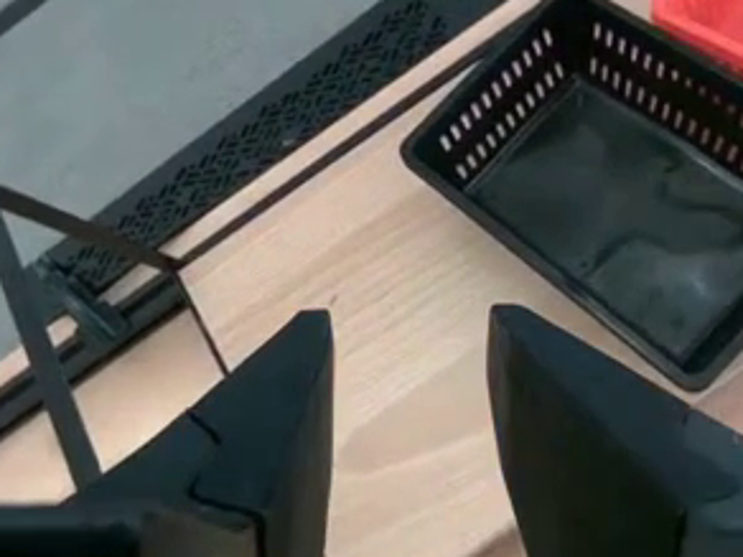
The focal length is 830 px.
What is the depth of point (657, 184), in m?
0.384
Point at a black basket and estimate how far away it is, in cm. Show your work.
Pixel: (647, 181)
Edge pixels: (549, 281), (722, 68)
Span in pixels = √((722 − 549)² + (281 − 68)²) = 274 px
True span ≈ 11.9 cm
Distance = focal length × true span ÷ span in pixels = 830 × 11.9 ÷ 274 = 36.0 cm
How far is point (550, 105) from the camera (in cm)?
41.3
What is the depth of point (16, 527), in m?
0.035
